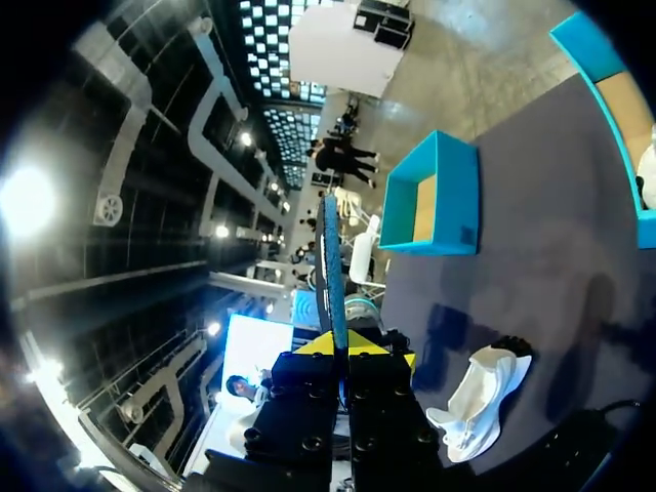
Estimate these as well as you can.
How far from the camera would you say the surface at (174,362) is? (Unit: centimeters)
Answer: 371.0 centimeters from the camera.
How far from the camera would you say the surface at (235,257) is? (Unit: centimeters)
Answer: The camera is 628.8 centimeters from the surface at (235,257).
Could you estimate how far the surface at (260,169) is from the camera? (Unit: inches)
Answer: Depth: 256.8 inches.
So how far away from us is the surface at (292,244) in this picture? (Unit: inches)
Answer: Maybe 262.1 inches.
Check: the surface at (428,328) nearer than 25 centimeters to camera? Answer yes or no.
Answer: no
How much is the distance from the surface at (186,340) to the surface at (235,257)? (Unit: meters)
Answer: Roughly 3.067 meters.
